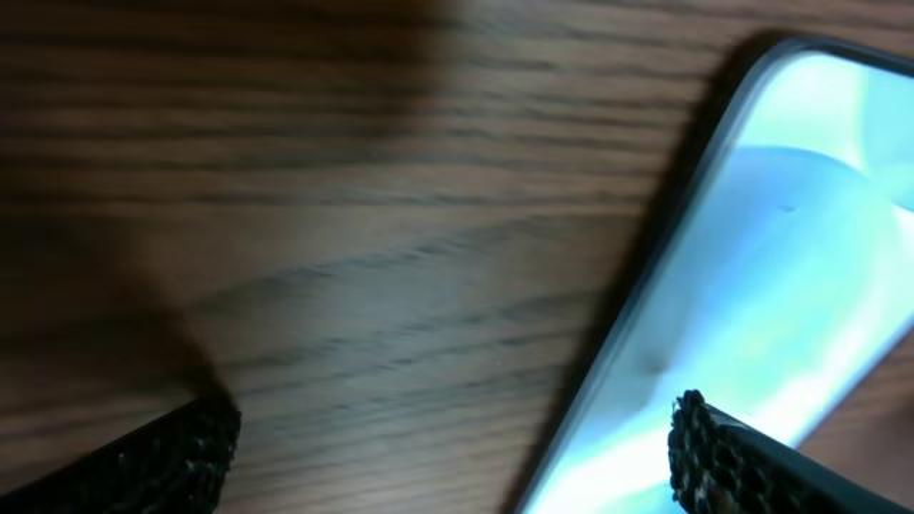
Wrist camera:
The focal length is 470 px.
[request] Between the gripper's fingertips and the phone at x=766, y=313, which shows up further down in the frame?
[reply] the gripper's fingertips
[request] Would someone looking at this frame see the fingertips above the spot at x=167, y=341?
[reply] no
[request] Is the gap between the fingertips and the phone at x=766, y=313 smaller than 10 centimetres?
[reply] yes
